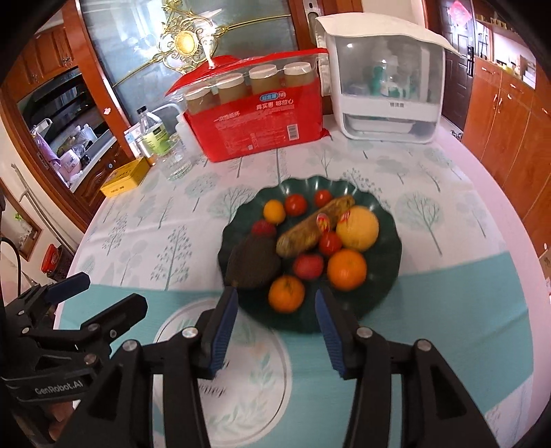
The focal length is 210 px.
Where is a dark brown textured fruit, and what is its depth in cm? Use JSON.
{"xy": [253, 264], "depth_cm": 22.7}
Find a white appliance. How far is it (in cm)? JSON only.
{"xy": [386, 86], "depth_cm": 29.9}
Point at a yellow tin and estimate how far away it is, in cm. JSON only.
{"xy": [126, 177], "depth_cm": 49.1}
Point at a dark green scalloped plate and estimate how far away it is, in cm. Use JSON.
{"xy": [380, 265], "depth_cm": 22.8}
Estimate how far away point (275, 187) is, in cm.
33.5
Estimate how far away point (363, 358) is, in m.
0.066
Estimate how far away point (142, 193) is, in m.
0.486
